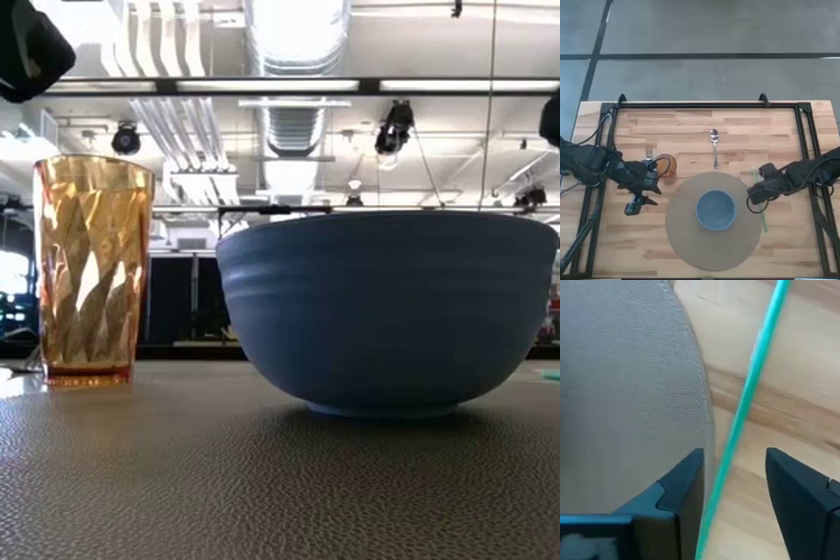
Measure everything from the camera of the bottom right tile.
Q: What depth would a depth sensor at the camera report for the spot at pixel (811, 544)? [cm] Answer in a sentence.
A: I'd say 6.8 centimeters.
Q: What depth would a depth sensor at the camera report for the spot at pixel (615, 477)? [cm] Answer in a sentence.
A: I'd say 19.6 centimeters.
Q: What depth would a depth sensor at the camera report for the green straw at (750, 381)? [cm] Answer in a sentence.
A: I'd say 15.9 centimeters.
Q: What depth would a depth sensor at the camera report for the spot at pixel (606, 526)? [cm] Answer in a sentence.
A: I'd say 3.5 centimeters.
Q: What depth would a depth sensor at the camera report for the spot at pixel (650, 458)? [cm] Answer in a sentence.
A: I'd say 18.5 centimeters.
Q: What depth would a depth sensor at the camera report for the spot at pixel (833, 295)? [cm] Answer in a sentence.
A: I'd say 13.8 centimeters.
Q: Estimate how far from the lens the spot at pixel (810, 471) is. [cm] Tell me briefly.
A: Approximately 8.0 centimeters.
